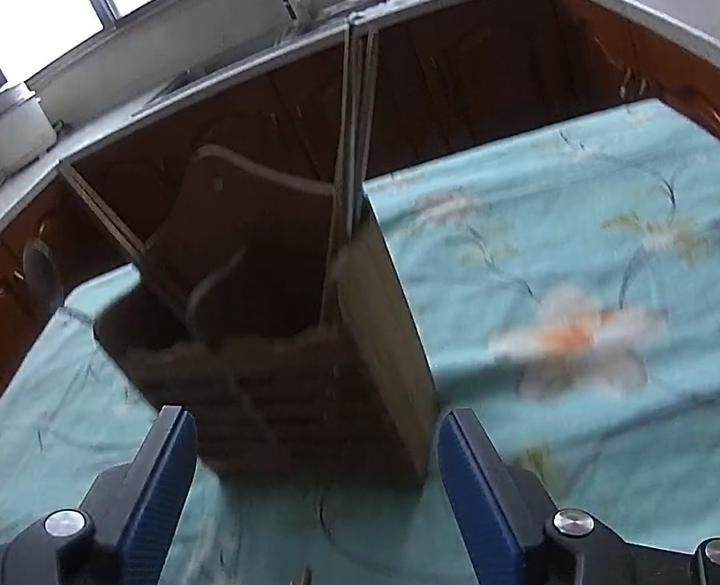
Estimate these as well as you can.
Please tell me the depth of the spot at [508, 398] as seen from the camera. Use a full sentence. The spot at [508, 398] is at a depth of 0.282m.
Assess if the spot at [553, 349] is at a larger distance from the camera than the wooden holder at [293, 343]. yes
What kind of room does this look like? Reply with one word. Kitchen
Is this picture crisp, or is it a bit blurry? It is a bit blurry, and the middle of the scene looks rather dark.
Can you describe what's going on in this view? A dark brown holder with thin utensils sticking out of it stands on a light blue cloth with a floral print. Two gripper fingers reach in from the bottom edge on either side of it. Behind are brown cabinets under a pale countertop, with a bright window at the upper left.
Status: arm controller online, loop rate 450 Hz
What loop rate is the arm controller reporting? The arm controller is reporting a loop rate of 450 Hz.
